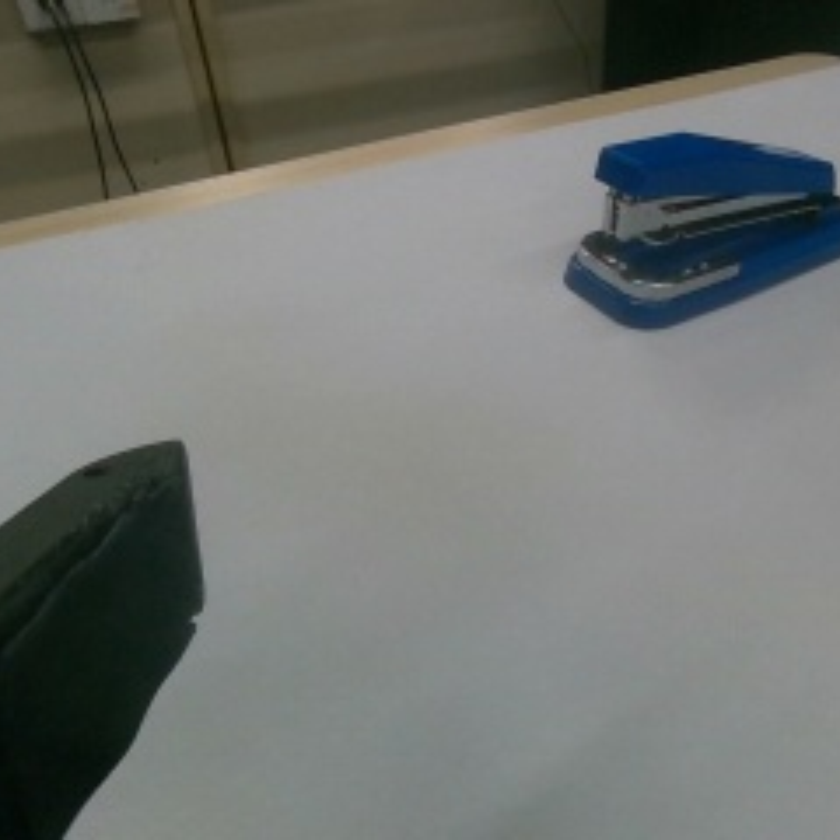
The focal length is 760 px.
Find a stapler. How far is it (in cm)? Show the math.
Pixel: (729, 218)
Endpoints: (567, 263), (830, 164)
Size in the image = √((830 - 567)² + (263 - 164)²) = 281 px
Physical size ≈ 11.6 cm
Depth = focal length × physical size / size in the image = 760 × 11.6 / 281 = 31.4 cm
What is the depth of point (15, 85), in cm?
117.1
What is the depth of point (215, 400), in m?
0.261
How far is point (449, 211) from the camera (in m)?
0.376
